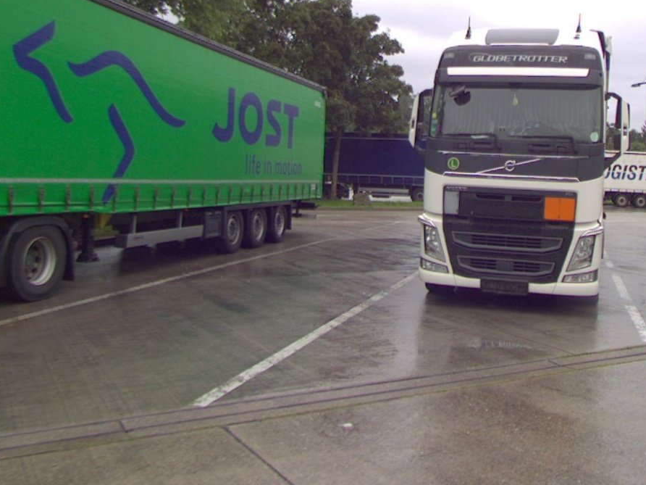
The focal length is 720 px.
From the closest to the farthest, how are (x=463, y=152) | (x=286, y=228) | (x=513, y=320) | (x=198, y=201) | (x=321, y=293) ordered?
1. (x=513, y=320)
2. (x=463, y=152)
3. (x=321, y=293)
4. (x=198, y=201)
5. (x=286, y=228)

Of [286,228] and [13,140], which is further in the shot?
[286,228]

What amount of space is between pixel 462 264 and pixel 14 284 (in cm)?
558

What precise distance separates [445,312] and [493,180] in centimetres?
177

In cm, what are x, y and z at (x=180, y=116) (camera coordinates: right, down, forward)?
(-239, -206, 1231)

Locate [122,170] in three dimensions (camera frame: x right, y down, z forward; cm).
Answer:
(-294, -102, 1082)

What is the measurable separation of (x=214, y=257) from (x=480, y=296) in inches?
229

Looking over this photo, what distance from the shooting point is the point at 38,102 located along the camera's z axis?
9.04 meters

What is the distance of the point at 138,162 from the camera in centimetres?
1122

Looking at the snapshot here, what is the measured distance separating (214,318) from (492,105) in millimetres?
4488

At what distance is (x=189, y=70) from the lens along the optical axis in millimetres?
12539

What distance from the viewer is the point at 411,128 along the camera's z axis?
9.80 m

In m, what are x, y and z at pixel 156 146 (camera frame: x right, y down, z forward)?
(-2.65, -1.47, 11.67)

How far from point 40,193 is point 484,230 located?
560 cm

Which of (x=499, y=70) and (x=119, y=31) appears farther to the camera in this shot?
(x=119, y=31)

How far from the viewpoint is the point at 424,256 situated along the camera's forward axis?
9.60 m

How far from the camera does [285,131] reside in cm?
1706

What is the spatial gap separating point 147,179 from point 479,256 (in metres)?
5.34

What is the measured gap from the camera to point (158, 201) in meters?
11.9

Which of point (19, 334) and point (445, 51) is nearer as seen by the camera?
point (19, 334)

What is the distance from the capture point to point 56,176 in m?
9.40

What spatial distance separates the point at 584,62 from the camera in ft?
29.1

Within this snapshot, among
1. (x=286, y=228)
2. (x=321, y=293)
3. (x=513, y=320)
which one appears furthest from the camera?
(x=286, y=228)
